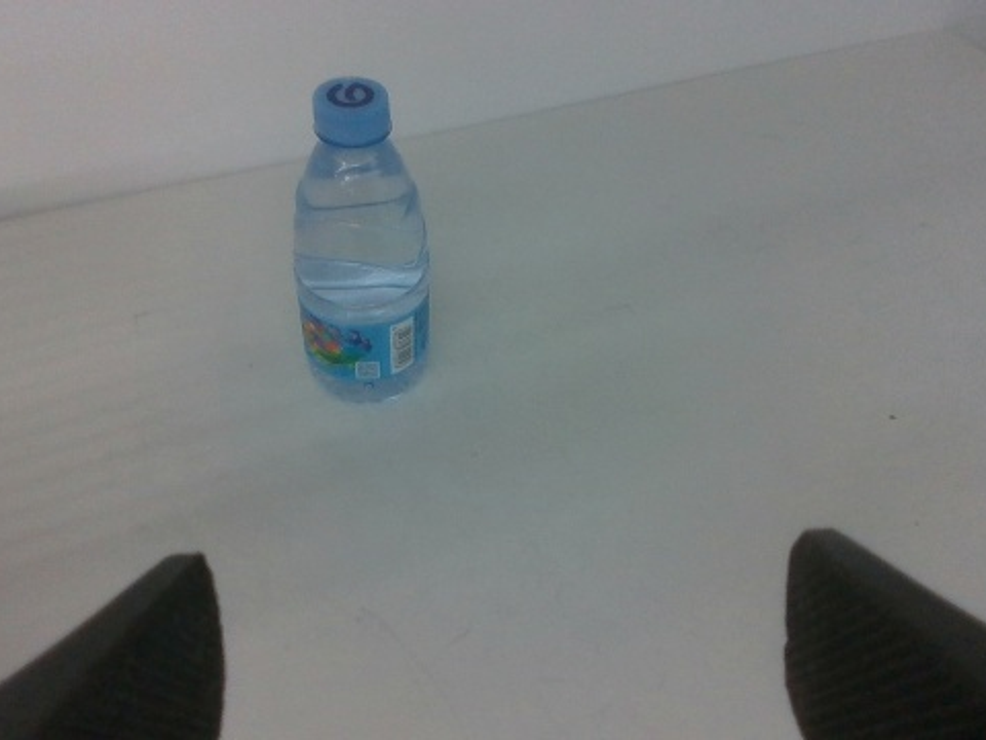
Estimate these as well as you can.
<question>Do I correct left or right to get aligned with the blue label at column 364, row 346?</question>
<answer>The blue label at column 364, row 346? left.</answer>
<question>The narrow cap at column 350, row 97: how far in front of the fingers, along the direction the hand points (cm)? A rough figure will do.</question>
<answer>31 centimeters in the pointing direction.</answer>
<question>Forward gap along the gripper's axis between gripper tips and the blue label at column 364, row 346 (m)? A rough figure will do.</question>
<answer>Close to 0.33 meters.</answer>
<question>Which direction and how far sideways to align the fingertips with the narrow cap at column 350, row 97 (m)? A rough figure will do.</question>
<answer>Around 0.06 meters to the left.</answer>
